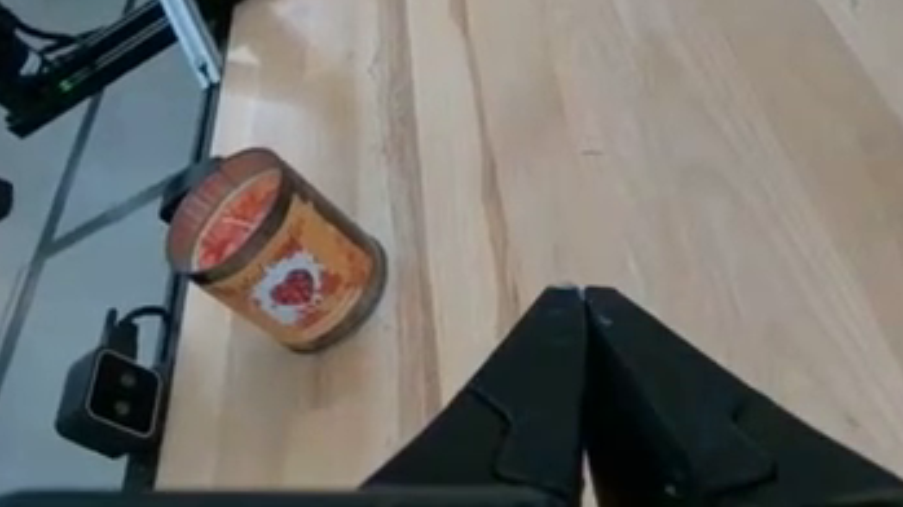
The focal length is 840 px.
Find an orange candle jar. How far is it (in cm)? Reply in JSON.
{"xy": [267, 247], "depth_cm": 40.2}
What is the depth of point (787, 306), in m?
0.33
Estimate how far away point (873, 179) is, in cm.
34.7
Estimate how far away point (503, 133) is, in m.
0.48
